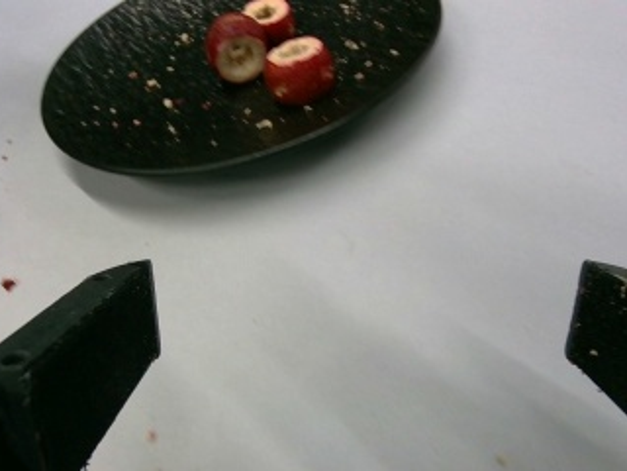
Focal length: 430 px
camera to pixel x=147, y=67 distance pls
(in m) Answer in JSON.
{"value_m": 0.241}
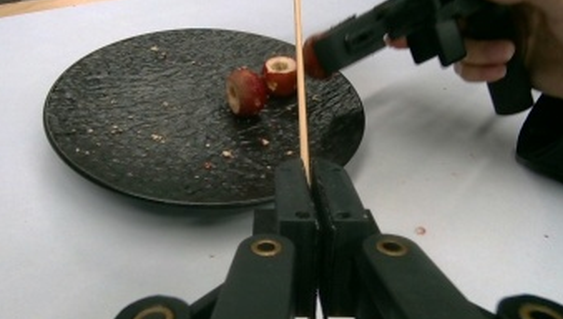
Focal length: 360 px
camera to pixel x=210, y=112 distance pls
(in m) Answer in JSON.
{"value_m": 0.252}
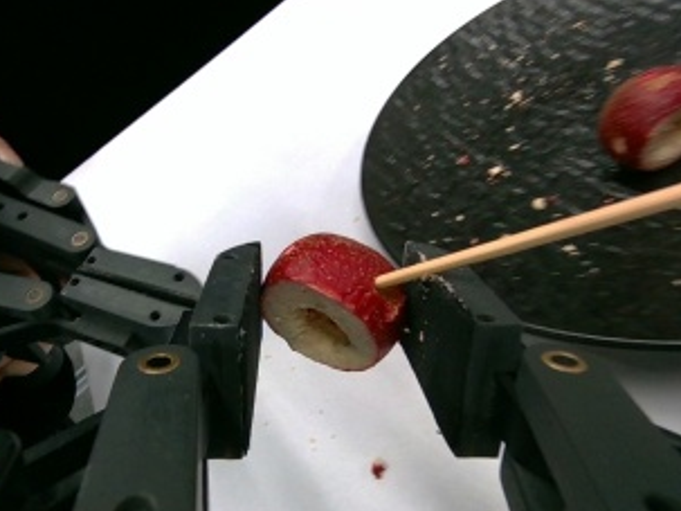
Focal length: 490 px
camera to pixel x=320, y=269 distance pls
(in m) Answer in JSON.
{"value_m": 0.089}
